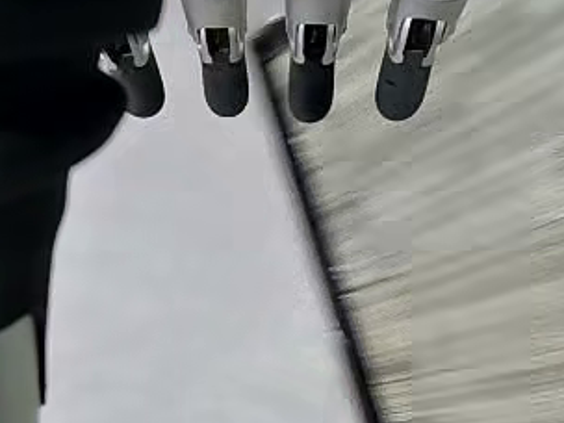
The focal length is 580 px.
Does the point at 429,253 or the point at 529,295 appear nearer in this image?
the point at 529,295

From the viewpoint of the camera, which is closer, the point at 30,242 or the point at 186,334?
the point at 30,242

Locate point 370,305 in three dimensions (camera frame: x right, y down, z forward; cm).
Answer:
(11.8, 12.7, 77.9)

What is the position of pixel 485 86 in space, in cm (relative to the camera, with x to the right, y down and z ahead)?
(23.6, -14.5, 69.9)

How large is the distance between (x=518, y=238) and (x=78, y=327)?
47.8 cm

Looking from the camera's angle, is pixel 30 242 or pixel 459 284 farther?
pixel 459 284

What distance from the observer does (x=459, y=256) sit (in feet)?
2.31

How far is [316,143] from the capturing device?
33.55 inches

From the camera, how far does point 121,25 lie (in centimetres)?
6.4

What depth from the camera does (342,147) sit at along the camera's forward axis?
82.2cm

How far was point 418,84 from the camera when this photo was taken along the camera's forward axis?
0.548ft

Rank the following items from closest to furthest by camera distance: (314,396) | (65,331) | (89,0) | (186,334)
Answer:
(89,0), (65,331), (186,334), (314,396)

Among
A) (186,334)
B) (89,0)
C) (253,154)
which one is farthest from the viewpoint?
(253,154)

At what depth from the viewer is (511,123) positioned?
676mm

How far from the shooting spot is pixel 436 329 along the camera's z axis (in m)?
0.72

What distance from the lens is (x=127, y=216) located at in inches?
23.58

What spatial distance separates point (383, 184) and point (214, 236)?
24.3cm

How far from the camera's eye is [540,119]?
657mm

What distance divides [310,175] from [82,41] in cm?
79.7

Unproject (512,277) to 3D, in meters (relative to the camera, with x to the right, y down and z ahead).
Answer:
(0.260, 0.076, 0.663)

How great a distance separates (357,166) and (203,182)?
8.86 inches

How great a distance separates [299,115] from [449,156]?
0.56m

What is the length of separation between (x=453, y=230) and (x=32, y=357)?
2.229 feet
